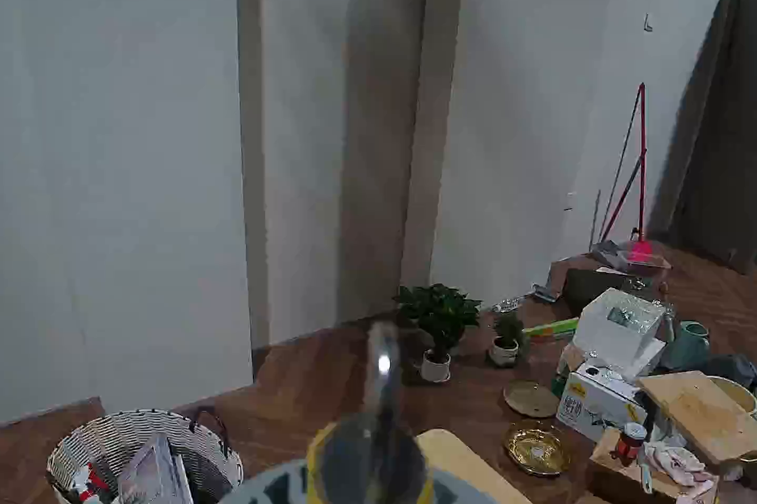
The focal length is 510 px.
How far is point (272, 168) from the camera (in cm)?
170.8
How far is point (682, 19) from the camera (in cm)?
266.3
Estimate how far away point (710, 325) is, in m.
2.378
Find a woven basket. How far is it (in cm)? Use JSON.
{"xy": [111, 440], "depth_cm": 114.5}
